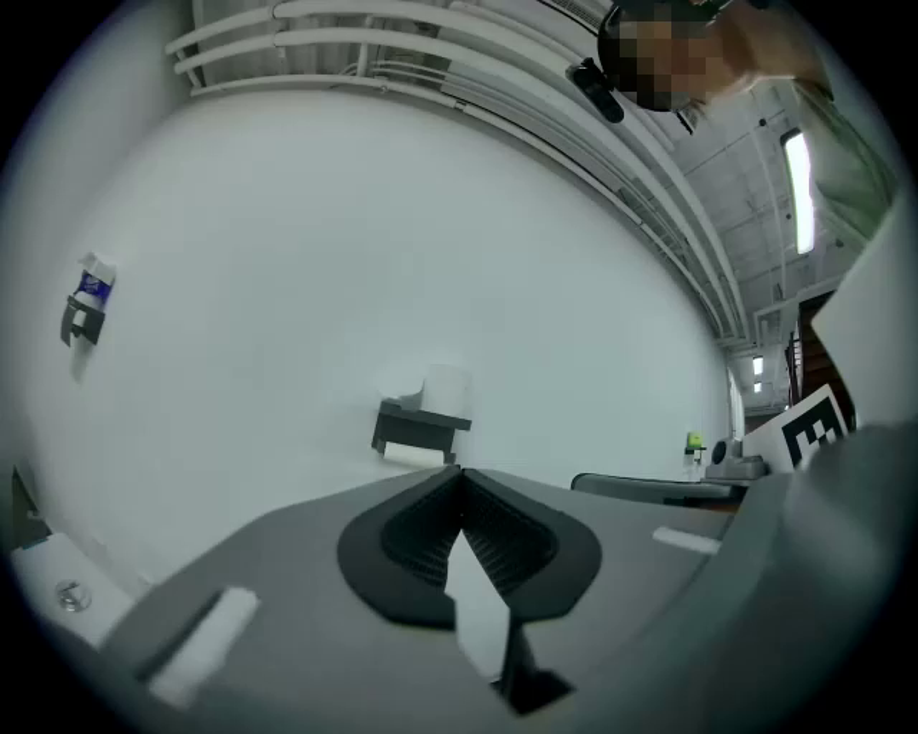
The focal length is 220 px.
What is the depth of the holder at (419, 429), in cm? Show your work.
Physical size ≈ 16.7 cm
Opposite edges: (377, 423), (451, 444)
Apparent size = √((451 - 377)² + (444 - 423)²) = 77 px
Depth = focal length · physical size / apparent size = 220 · 16.7 / 77 = 47.7 cm
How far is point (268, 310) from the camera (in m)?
0.387
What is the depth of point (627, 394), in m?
0.734
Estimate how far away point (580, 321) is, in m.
0.698
